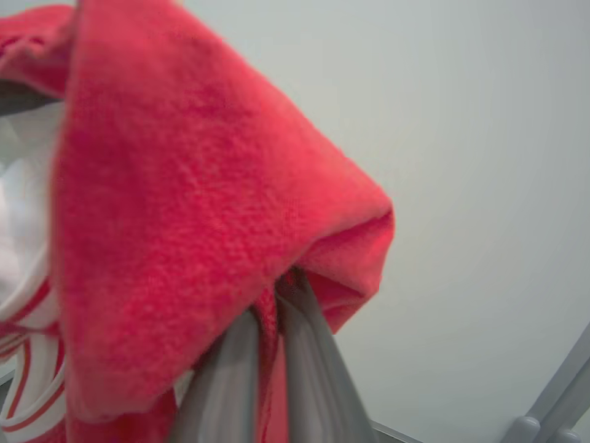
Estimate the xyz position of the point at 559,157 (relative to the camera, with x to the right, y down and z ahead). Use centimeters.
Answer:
(37.9, -9.2, 46.1)

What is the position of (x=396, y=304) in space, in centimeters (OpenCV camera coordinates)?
(18.7, 15.4, 58.3)

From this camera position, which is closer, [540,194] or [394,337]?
[540,194]

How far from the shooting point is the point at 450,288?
21.67 inches

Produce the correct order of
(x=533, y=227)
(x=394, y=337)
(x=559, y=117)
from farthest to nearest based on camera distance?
1. (x=394, y=337)
2. (x=533, y=227)
3. (x=559, y=117)

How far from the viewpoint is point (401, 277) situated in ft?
1.865

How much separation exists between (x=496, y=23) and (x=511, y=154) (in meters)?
0.183

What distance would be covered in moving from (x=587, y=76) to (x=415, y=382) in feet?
1.852

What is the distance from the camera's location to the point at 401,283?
0.571 meters

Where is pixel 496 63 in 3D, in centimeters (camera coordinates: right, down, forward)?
(28.3, -22.2, 44.3)

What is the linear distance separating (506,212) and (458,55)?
248 mm

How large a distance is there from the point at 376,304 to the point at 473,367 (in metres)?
0.200

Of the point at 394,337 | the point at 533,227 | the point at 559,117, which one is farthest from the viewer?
the point at 394,337

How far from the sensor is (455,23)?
0.439 metres

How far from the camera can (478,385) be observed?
579mm

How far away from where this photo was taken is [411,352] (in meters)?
0.598

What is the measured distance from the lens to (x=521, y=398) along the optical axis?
1.848 ft

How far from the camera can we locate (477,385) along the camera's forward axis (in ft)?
1.898

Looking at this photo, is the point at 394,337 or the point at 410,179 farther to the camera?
the point at 394,337

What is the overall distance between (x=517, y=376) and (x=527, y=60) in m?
0.512

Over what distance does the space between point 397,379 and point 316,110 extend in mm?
540

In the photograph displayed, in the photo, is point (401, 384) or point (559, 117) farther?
point (401, 384)

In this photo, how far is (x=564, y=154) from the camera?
1.503ft
